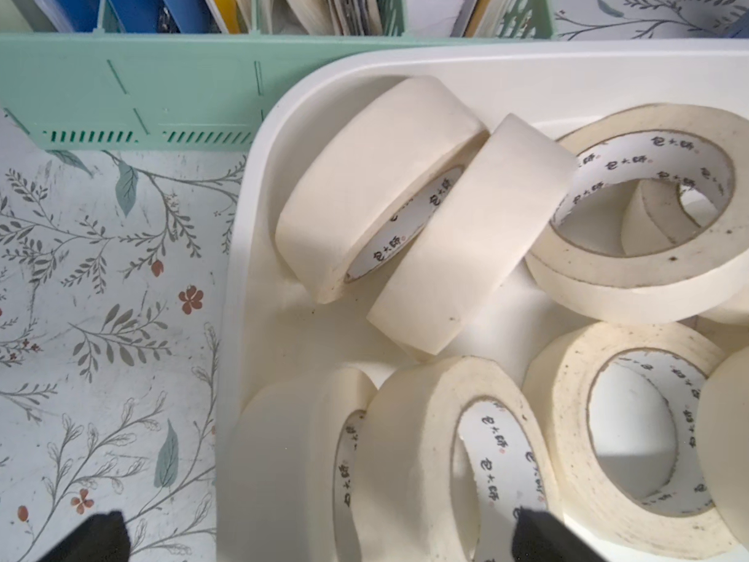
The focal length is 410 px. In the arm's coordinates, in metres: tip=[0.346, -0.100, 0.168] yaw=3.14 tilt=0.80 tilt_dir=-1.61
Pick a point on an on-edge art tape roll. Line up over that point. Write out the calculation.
On-edge art tape roll: pixel (374, 185)
Spot straight below the gripper: (311, 509)
Offset right in the picture ≈ 0.026 m
Offset up in the picture ≈ 0.109 m
Picture right, in the arm's axes = (cos(yaw), sin(yaw)) = (cos(3.14), sin(3.14)) = (-1.000, 0.002)
Picture up, in the arm's axes = (-sin(yaw), cos(yaw)) = (-0.002, -1.000)
Move = offset right · picture right + offset up · picture up = 0.026 · (-1.000, 0.002) + 0.109 · (-0.002, -1.000) = (-0.026, -0.109) m
New position = tip + move = (0.346, -0.100) + (-0.026, -0.109) = (0.320, -0.209) m
Length of the move = √((-0.026)² + (-0.109)²) = 0.112 m
Lined up already (within 0.02 m)? 0.112 ≥ 0.02, so no
